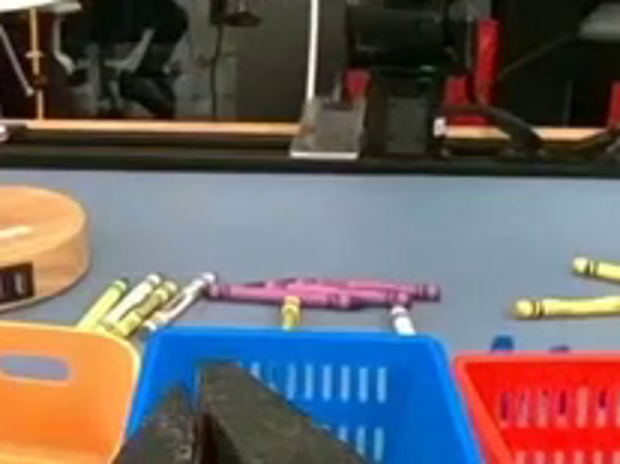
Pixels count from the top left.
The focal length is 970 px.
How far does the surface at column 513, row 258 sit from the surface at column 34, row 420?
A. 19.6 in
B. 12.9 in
B. 12.9 in
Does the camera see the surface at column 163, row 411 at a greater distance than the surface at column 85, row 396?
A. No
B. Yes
A. No
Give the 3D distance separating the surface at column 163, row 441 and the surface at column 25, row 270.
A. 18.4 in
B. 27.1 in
A. 18.4 in
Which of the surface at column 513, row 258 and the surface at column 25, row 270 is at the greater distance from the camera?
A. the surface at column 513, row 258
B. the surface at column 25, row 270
A. the surface at column 513, row 258
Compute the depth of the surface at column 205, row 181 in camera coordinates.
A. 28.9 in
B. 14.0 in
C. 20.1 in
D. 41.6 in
A. 28.9 in
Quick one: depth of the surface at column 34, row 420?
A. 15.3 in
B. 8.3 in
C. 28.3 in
A. 15.3 in
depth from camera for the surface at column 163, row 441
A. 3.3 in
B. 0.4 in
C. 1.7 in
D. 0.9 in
A. 3.3 in
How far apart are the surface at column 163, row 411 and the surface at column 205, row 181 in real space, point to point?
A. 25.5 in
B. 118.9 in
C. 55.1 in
A. 25.5 in
